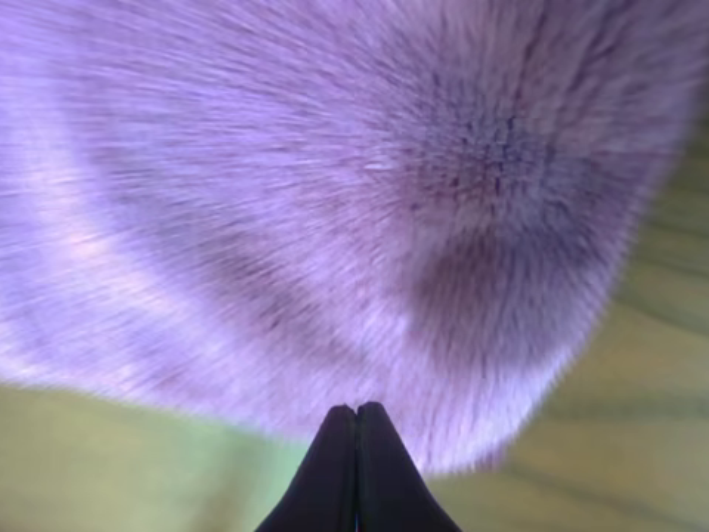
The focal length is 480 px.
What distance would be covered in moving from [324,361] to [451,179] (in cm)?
6.0

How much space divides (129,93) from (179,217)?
0.093ft

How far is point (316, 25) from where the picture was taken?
8.5 centimetres

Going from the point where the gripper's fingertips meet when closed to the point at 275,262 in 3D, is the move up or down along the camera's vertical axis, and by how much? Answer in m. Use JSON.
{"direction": "up", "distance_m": 0.035}

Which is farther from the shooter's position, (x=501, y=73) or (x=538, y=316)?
(x=538, y=316)

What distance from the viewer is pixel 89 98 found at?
9.7cm

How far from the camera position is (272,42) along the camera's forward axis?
8.7 cm

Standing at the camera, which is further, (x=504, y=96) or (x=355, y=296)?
(x=355, y=296)

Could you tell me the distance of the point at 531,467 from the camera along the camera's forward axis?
141 millimetres

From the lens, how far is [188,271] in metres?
0.12

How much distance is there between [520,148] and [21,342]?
0.15 m

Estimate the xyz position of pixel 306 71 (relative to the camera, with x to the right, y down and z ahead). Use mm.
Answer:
(-9, -36, 89)

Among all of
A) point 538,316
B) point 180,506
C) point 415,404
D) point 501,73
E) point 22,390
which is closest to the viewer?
point 501,73

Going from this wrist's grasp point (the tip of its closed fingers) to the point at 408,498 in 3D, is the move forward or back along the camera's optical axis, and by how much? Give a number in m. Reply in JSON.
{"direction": "back", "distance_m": 0.036}

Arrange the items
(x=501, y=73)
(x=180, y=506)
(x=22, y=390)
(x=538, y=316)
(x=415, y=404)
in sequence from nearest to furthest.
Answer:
(x=501, y=73), (x=538, y=316), (x=415, y=404), (x=22, y=390), (x=180, y=506)

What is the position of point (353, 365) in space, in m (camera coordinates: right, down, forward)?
(0.000, 0.026, 0.126)

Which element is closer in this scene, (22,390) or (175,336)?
(175,336)

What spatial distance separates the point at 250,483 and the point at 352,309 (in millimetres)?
91

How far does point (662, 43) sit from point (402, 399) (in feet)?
0.32

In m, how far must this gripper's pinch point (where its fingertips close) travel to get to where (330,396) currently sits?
0.04

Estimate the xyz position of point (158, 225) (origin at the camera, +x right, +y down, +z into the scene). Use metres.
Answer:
(-0.046, -0.010, 0.112)

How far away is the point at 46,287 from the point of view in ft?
0.43

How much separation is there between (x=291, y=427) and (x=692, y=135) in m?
0.12

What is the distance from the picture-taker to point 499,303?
11.0 cm

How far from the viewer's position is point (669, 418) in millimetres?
123

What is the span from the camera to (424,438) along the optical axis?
13.8cm

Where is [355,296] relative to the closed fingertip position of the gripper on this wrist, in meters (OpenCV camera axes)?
(0.001, -0.027, 0.019)
